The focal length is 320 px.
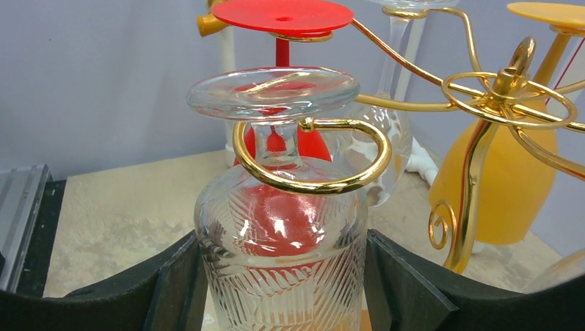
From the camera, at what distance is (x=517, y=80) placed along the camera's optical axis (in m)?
0.14

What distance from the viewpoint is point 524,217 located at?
24.4cm

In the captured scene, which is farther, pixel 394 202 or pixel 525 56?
pixel 394 202

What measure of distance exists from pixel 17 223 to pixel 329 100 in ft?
1.84

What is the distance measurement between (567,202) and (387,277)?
52.7 centimetres

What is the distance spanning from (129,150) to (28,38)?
8.86 inches

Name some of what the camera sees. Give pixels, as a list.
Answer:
- wine glass (283, 259)

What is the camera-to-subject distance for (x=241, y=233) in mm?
100

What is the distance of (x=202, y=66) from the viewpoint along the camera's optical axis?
0.56 m

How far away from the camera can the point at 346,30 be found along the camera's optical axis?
628mm

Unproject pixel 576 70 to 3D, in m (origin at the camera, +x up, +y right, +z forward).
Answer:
(0.092, 0.277, 0.308)

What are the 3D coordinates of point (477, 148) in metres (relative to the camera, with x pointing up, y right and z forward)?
(0.009, 0.096, 0.165)

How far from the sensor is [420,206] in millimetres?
550

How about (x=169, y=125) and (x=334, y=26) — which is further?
(x=169, y=125)

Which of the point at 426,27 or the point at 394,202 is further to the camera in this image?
the point at 426,27

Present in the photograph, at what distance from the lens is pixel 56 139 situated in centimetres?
54.2

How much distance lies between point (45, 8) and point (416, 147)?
65.6 centimetres

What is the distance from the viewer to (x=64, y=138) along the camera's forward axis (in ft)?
1.79
